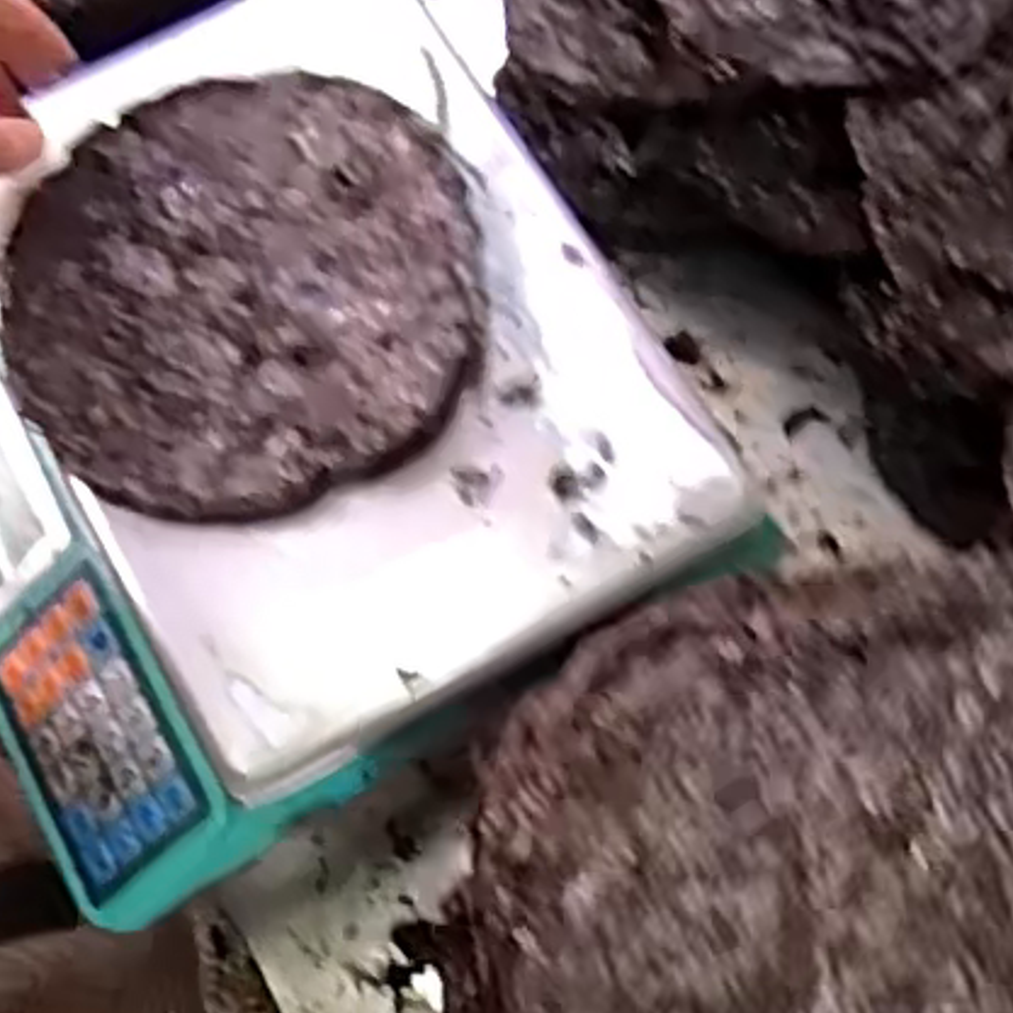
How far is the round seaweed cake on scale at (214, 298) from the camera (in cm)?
55.2
